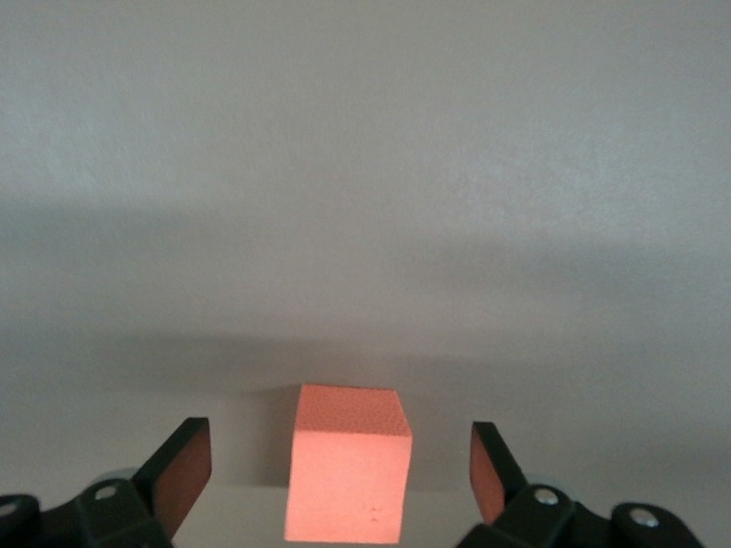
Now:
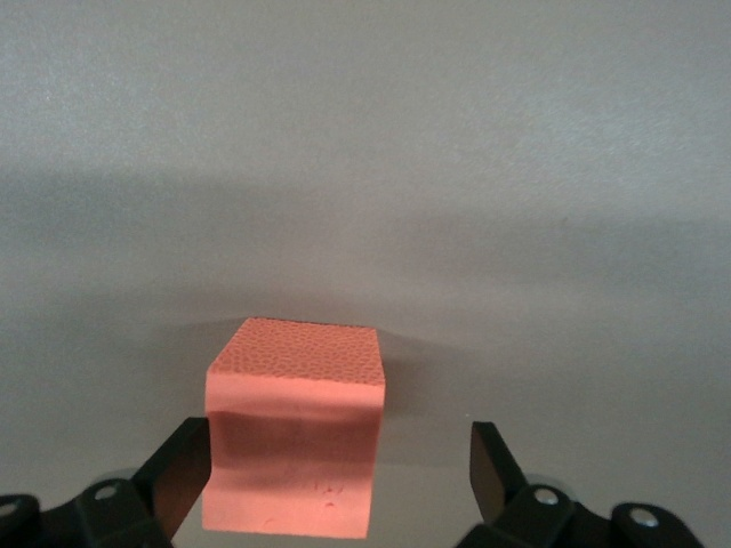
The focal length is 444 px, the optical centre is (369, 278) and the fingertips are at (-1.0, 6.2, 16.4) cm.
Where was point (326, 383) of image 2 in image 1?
[373, 435]
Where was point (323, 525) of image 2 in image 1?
[369, 535]
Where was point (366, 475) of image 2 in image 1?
[398, 498]
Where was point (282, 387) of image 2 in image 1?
[344, 440]
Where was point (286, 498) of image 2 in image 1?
[343, 516]
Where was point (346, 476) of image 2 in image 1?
[385, 499]
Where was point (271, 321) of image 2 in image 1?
[320, 387]
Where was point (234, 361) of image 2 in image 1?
[309, 421]
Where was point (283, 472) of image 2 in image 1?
[342, 497]
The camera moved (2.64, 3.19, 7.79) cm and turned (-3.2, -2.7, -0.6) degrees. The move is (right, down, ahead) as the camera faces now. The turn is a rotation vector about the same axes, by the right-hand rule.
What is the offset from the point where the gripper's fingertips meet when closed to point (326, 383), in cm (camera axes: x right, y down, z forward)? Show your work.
Same point in image 1: (373, 435)
Lens distortion: small
Without the rotation = (373, 435) rotated by (3.2, 2.7, 0.6) degrees = (392, 408)
Disparity in x = 392 - 326 = 66 px
Pixels from centre = 392 - 369 = 23 px
Depth = (focal length * move right - pixels from centre * move ahead) / disparity = (444 * 2.64 - 23 * 7.79) / 66 = (1172.16 - 179.17) / 66 = 992.99 / 66 = 15.0 cm
Right of the camera = (x - centre x) * depth / focal length = (326 - 369) * 15.0 / 444 = -1.5 cm
Down from the camera = (y - centre y) * depth / focal length = (383 - 278) * 15.0 / 444 = 3.5 cm
From the fingertips = (right, down, depth) - fingertips = (-1.5, 3.5, 15.0) - (-1.0, 6.2, 16.4) = (-0.5, -2.7, -1.4) cm
Is that point where the fingertips would close? no
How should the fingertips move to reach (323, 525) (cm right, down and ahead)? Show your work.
Same point in image 1: (369, 535)
Lens distortion: small
Without the rotation = (369, 535) rotated by (3.2, 2.7, 0.6) degrees = (387, 503)
Disparity in x = 387 - 323 = 64 px
Pixels from centre = 387 - 369 = 18 px
Depth = (focal length * move right - pixels from centre * move ahead) / disparity = (444 * 2.64 - 18 * 7.79) / 64 = (1172.16 - 140.22) / 64 = 1031.94 / 64 = 16.1 cm
Right of the camera = (x - centre x) * depth / focal length = (323 - 369) * 16.1 / 444 = -1.7 cm
Down from the camera = (y - centre y) * depth / focal length = (525 - 278) * 16.1 / 444 = 9.0 cm
From the fingertips = (right, down, depth) - fingertips = (-1.7, 9.0, 16.1) - (-1.0, 6.2, 16.4) = (-0.7, 2.8, -0.3) cm
Is that point where the fingertips would close? no
